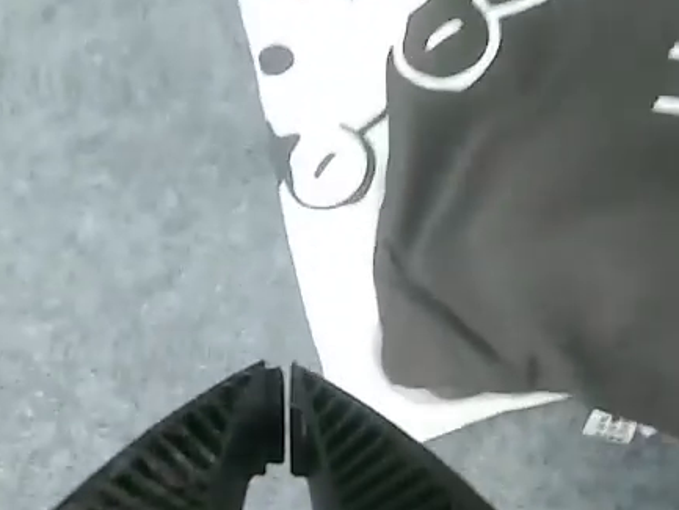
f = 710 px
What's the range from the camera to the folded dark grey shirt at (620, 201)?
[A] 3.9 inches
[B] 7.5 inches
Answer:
[B] 7.5 inches
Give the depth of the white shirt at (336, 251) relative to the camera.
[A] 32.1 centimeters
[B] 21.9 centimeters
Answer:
[B] 21.9 centimeters
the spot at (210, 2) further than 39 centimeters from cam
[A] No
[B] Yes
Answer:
[A] No
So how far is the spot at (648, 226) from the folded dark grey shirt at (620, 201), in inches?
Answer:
0.4 inches.
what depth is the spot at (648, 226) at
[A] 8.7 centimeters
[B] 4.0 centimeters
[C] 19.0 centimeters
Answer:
[C] 19.0 centimeters
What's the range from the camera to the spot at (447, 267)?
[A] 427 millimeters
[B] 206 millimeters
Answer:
[B] 206 millimeters
